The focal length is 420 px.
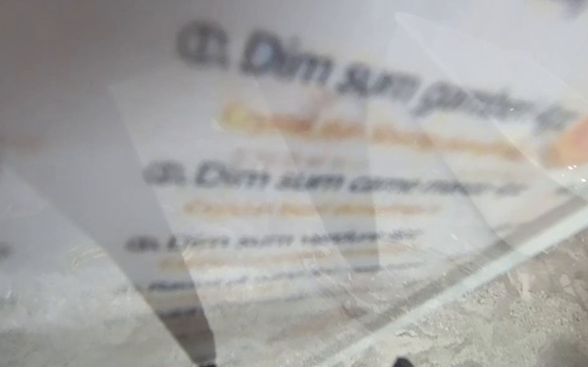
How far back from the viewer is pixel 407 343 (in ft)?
0.74

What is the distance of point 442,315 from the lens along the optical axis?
0.24 metres

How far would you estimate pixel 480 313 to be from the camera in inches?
9.95

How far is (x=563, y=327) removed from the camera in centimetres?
28.3

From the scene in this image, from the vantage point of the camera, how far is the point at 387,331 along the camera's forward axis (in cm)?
22.1
